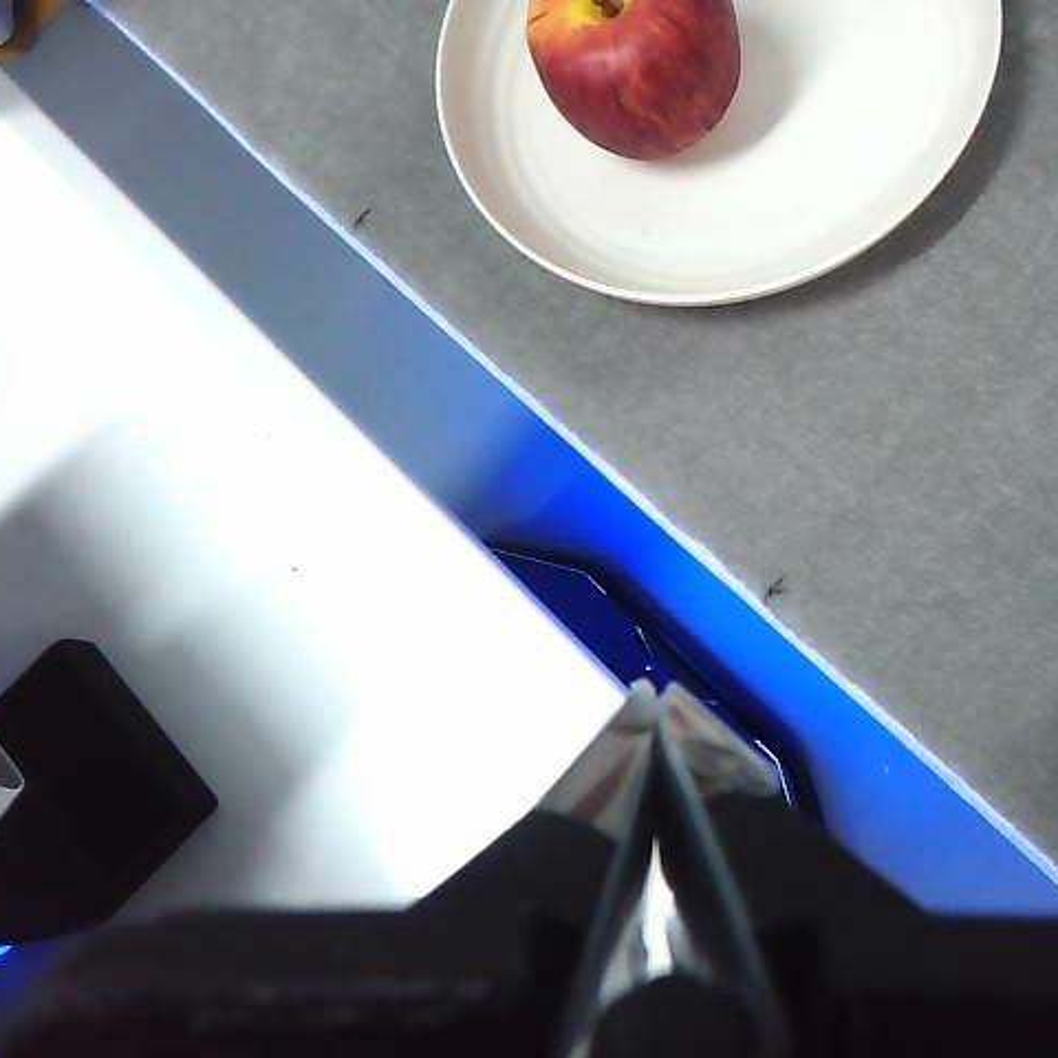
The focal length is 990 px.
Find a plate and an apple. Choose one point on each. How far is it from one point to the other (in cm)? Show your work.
Plate: pixel (865, 93), depth ≈ 36.1 cm
Apple: pixel (638, 76), depth ≈ 32.0 cm
Difference in the image plane ≈ 8.2 cm
Depth difference = 36.1 − 32.0 = 4.1 cm
Straight-line distance = √(difference in the image plane² + depth difference²) = √(8.2² + 4.1²) = 9.2 cm
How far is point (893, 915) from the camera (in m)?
0.061
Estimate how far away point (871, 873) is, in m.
0.087
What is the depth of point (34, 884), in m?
0.335
